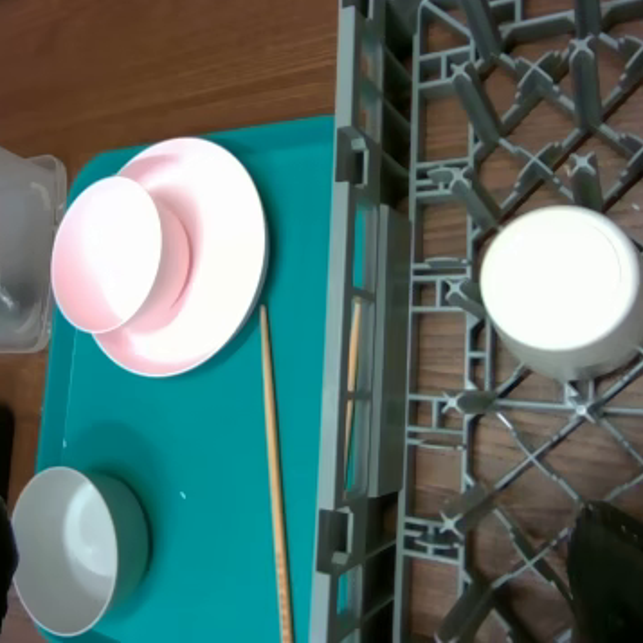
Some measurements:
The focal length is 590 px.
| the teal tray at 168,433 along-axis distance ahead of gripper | 30.0 cm |
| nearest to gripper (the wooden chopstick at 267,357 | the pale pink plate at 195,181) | The wooden chopstick |
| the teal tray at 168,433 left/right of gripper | Left |
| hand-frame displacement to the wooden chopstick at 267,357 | 1.7 cm left, 12.6 cm down and 28.9 cm forward |
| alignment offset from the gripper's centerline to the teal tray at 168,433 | 9.5 cm left and 19.8 cm down |
